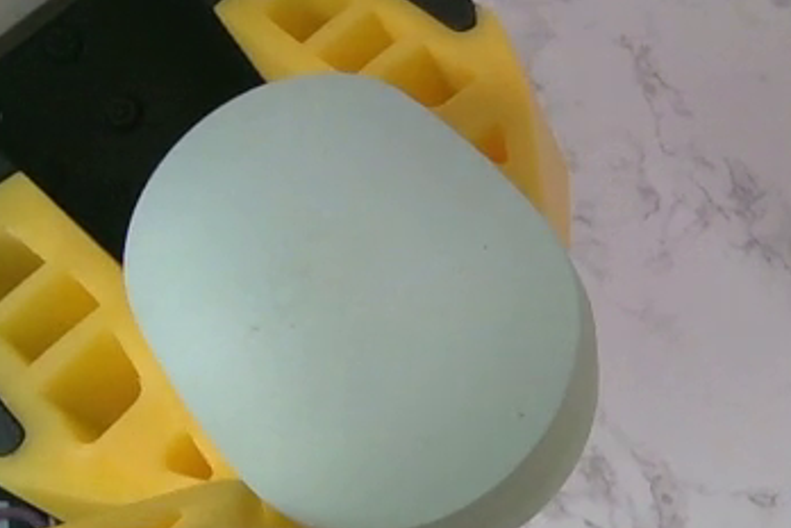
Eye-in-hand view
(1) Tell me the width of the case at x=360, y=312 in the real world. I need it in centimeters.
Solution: 5.3 centimeters
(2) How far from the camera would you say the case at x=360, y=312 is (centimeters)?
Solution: 8.5 centimeters
